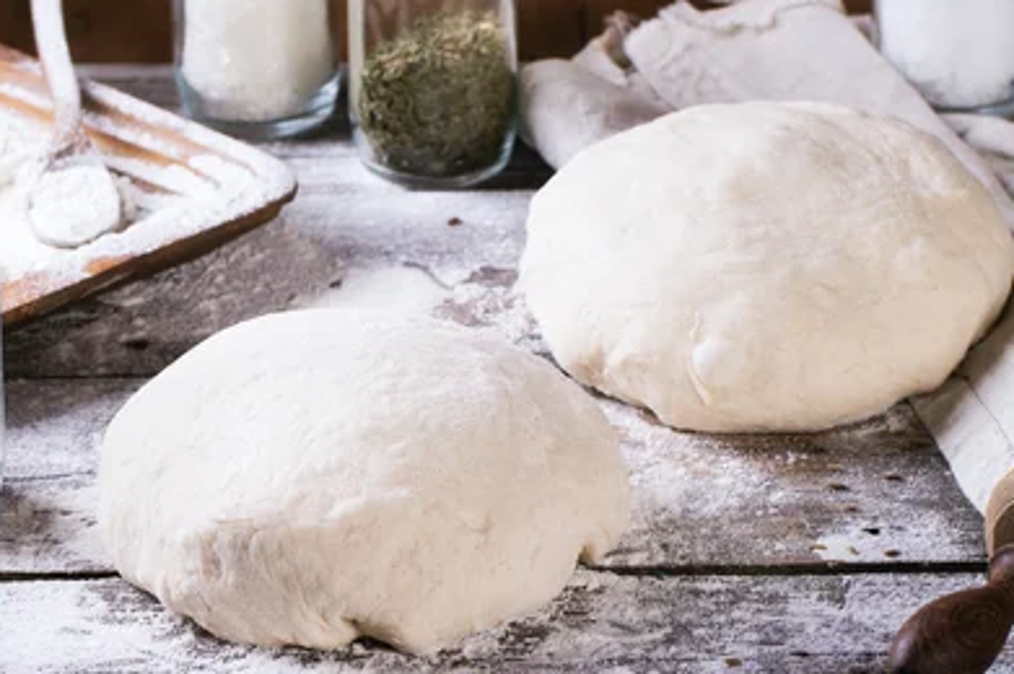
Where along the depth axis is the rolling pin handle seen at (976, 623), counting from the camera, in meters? Maybe 0.932 m.
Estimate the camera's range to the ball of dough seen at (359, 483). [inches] 39.6 in, roughly.
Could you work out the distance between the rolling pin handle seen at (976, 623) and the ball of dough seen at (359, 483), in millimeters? About 200 mm, straight-line.
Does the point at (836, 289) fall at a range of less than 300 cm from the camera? yes
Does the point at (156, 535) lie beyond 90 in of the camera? no
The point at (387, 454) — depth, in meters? Approximately 1.013 m.
